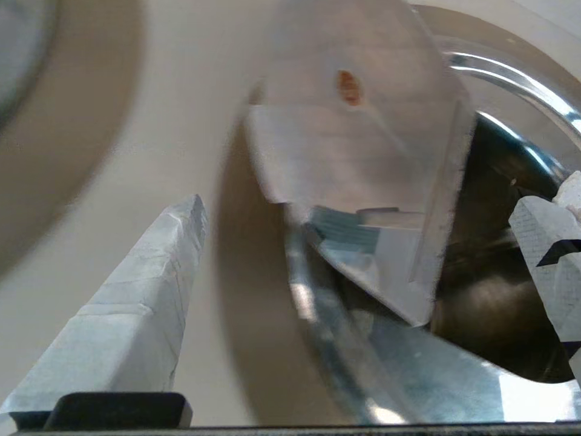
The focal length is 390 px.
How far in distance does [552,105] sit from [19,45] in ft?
0.896

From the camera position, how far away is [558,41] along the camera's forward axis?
0.854 ft

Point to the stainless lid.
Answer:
[357, 152]

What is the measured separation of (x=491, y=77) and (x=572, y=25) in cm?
10.6

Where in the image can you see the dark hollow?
(502, 303)

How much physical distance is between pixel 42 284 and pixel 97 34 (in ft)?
0.334

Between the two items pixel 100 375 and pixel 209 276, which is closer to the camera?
pixel 100 375

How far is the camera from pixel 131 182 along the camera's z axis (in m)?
0.156

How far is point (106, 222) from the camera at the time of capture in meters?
0.150

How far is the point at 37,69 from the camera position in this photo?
0.519 feet

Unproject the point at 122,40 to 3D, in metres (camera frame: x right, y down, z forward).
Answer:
(-0.070, -0.075, 0.170)

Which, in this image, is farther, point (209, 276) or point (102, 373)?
point (209, 276)

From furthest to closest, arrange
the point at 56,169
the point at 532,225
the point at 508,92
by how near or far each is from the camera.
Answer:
1. the point at 508,92
2. the point at 56,169
3. the point at 532,225

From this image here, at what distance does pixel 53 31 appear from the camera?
0.535 ft

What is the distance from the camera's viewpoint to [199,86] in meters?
0.174

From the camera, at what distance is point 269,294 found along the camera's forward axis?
16.0 centimetres

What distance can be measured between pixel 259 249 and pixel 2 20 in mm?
130

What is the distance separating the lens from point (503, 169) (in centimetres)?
21.2

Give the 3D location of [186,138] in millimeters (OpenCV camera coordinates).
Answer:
(-43, -33, 166)
